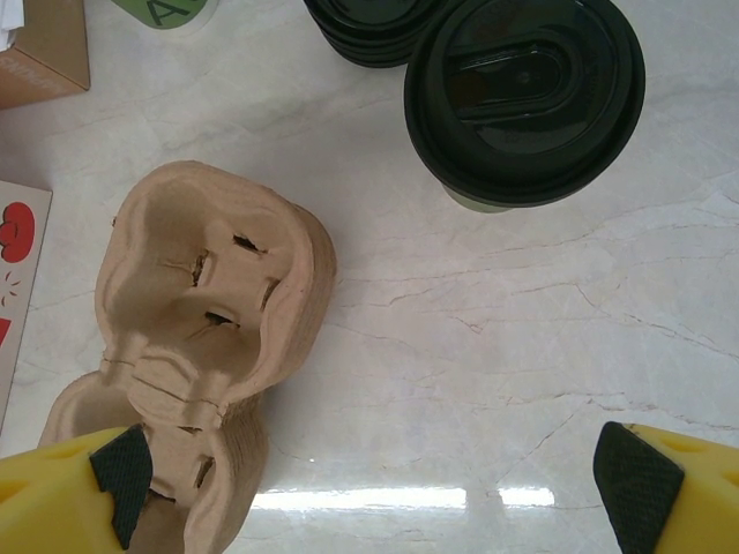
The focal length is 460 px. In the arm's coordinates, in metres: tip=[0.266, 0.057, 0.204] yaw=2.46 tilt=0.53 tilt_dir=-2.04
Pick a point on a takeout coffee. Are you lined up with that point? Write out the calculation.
Takeout coffee: pixel (522, 97)
Spot straight below the gripper: (409, 352)
Error right in the picture ≈ 0.047 m
Error up in the picture ≈ 0.102 m
Picture right, in the arm's axes = (cos(yaw), sin(yaw)) = (cos(2.46), sin(2.46)) = (-0.777, 0.630)
Picture up, in the arm's axes = (-sin(yaw), cos(yaw)) = (-0.630, -0.777)
Move = error right × picture right + error up × picture up = 0.047 × (-0.777, 0.630) + 0.102 × (-0.630, -0.777) = (-0.101, -0.050) m
Goal = tip + move = (0.266, 0.057) + (-0.101, -0.050) = (0.165, 0.007) m
Distance to move = √((-0.101)² + (-0.050)²) = 0.113 m
Lined up (within 0.02 m)? 0.113 ≥ 0.02, so no
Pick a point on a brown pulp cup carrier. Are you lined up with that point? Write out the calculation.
Brown pulp cup carrier: pixel (198, 300)
Spot straight below the gripper: (409, 352)
Error right in the picture ≈ -0.117 m
Error up in the picture ≈ 0.034 m
Picture right, in the arm's axes = (cos(yaw), sin(yaw)) = (cos(2.46), sin(2.46)) = (-0.777, 0.630)
Picture up, in the arm's axes = (-sin(yaw), cos(yaw)) = (-0.630, -0.777)
Move = error right × picture right + error up × picture up = -0.117 × (-0.777, 0.630) + 0.034 × (-0.630, -0.777) = (0.069, -0.100) m
Goal = tip + move = (0.266, 0.057) + (0.069, -0.100) = (0.335, -0.043) m
Distance to move = √(0.069² + (-0.100)²) = 0.121 m
Lined up (within 0.02 m)? 0.121 ≥ 0.02, so no
